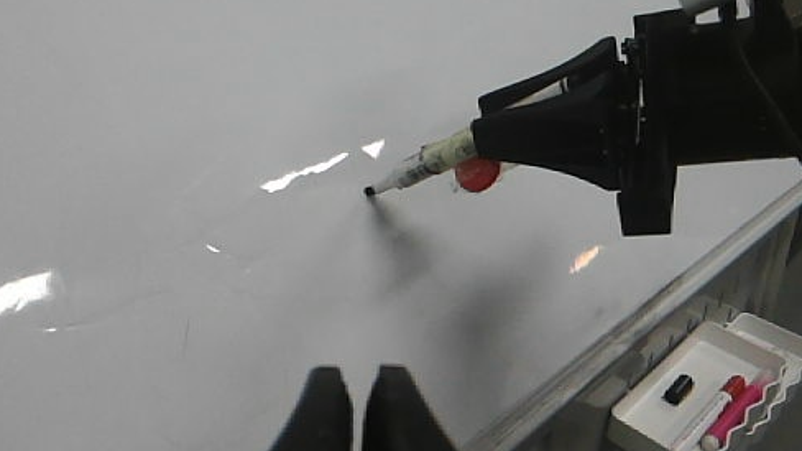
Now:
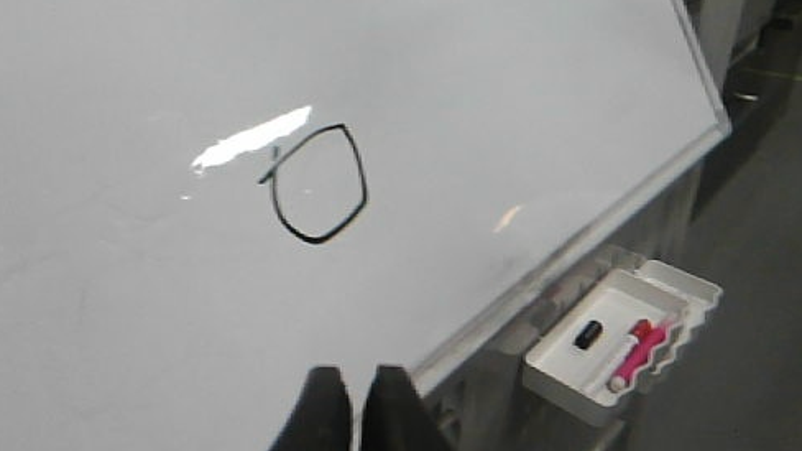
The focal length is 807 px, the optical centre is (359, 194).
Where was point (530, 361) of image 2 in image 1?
[617, 414]
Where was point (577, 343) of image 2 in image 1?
[667, 397]
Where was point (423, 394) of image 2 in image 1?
[511, 445]
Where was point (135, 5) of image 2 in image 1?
[239, 56]
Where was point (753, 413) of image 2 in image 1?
out of view
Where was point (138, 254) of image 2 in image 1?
[237, 295]
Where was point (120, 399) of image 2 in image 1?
[217, 437]
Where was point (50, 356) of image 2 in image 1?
[153, 392]
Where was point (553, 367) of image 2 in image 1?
[641, 422]
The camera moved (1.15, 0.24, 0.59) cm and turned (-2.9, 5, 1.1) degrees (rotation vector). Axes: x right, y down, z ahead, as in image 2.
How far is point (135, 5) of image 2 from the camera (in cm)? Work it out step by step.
In image 1: (239, 56)
Lens distortion: small
Corrected for the turn = (239, 56) rotated by (2.9, -5, -1.1) degrees = (161, 14)
Disparity in x = 161 − 135 = 26 px
Pixels from centre = 161 − 359 = -198 px
Depth = (focal length × move right − pixels from centre × move ahead) / disparity = (807 × 1.15 − (-198) × 0.59) / 26 = (928.05 − (-116.82)) / 26 = 1044.87 / 26 = 40.2 cm
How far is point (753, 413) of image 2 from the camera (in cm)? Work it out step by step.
In image 1: out of view, so can't triangulate
Depth by eye ≈ 169.3 cm
